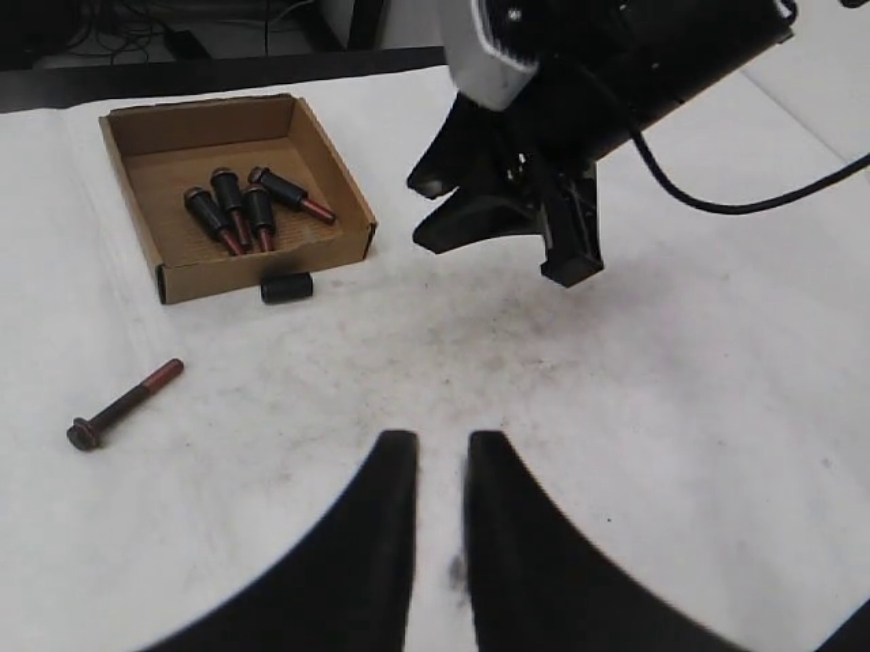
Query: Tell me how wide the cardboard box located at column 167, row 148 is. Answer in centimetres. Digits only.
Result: 15.5
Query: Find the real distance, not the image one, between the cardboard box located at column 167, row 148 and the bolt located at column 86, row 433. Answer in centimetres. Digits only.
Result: 25.0
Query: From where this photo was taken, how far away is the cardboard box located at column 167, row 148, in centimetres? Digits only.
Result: 52.9
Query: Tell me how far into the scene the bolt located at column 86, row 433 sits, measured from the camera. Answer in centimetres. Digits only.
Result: 37.0
